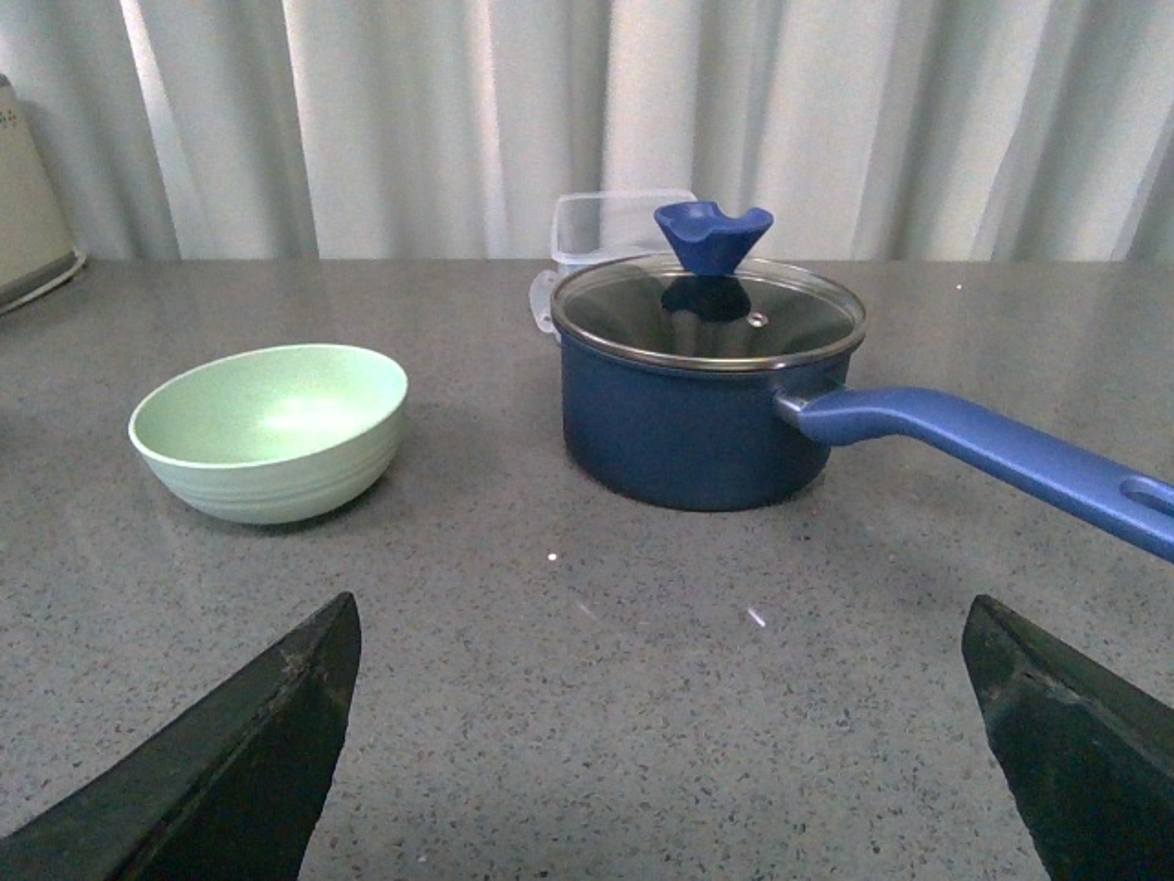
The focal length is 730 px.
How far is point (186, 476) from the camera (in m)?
0.328
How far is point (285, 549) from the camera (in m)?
0.361
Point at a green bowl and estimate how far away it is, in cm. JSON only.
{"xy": [272, 432], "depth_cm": 43.2}
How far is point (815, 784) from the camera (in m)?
0.251
